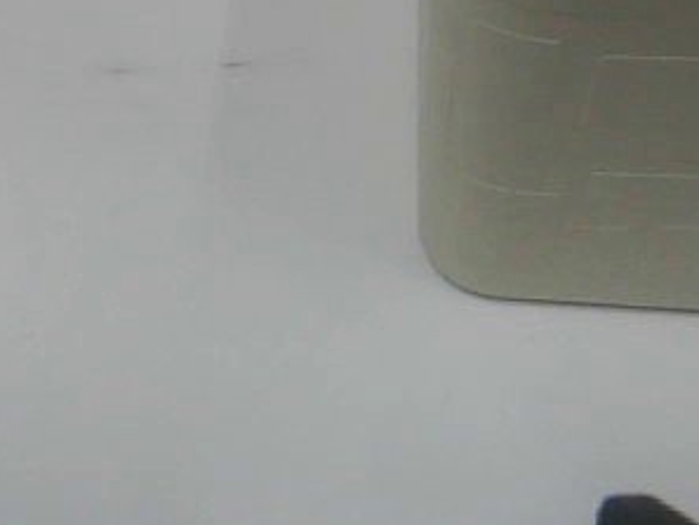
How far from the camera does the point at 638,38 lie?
35.1 cm

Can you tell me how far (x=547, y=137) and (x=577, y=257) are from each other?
0.063 metres

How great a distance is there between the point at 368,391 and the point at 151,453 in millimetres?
81

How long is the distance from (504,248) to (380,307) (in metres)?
0.054

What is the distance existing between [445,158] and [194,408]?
12.5 cm

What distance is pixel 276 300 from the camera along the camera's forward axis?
453mm

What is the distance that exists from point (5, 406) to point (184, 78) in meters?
0.188

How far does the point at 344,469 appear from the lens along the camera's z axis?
0.407 metres

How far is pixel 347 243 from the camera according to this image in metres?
0.474

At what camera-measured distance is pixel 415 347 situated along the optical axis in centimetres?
44.2

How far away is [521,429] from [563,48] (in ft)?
0.452

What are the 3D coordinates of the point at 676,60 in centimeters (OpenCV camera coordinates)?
(9.3, -5.8, 35.7)

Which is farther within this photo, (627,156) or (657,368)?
(657,368)

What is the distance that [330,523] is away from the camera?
0.392 meters

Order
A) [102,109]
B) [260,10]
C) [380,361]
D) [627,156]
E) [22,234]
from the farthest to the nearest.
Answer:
[260,10] → [102,109] → [22,234] → [380,361] → [627,156]

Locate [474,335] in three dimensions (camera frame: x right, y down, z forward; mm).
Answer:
(46, 27, 447)

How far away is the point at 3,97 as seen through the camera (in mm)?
521

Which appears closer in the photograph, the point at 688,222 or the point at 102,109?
the point at 688,222

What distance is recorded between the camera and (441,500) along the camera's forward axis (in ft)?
1.315

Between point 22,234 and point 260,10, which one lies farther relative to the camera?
point 260,10

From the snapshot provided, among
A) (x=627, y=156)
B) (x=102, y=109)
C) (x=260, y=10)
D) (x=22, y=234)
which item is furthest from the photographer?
(x=260, y=10)

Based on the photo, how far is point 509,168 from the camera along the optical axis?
1.308 feet

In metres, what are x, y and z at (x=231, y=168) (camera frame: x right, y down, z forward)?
(-0.050, -0.040, 0.498)
